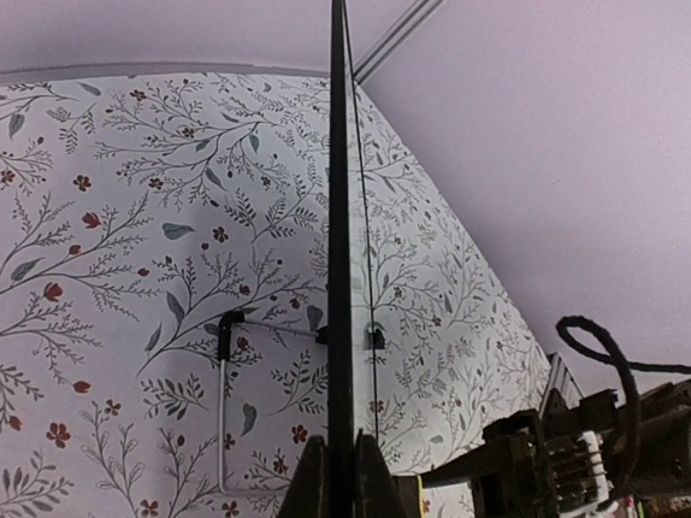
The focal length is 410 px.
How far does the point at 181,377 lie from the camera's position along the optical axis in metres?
0.29

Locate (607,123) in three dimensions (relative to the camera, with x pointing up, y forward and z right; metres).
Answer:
(0.230, 0.587, 0.456)

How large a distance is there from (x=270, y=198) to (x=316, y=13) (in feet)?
1.06

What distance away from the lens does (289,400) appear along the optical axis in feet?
1.13

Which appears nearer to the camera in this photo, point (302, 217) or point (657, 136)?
point (302, 217)

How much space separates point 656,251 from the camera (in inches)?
23.32

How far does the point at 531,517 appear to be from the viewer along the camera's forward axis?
0.19 metres

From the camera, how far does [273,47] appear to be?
57.4 cm

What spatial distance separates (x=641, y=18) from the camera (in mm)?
488

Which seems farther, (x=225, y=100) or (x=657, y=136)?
(x=657, y=136)

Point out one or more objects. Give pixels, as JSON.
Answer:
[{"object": "wire stand", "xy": [223, 404]}]

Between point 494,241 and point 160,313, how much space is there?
2.134 ft

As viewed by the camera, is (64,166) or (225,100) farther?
(225,100)

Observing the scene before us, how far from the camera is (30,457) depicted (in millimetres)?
190

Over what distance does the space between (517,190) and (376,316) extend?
42.5 cm

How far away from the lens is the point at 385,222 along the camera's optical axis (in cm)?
58.4

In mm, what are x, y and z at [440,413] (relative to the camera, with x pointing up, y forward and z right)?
(-185, 460, 113)

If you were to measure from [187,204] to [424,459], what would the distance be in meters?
0.36
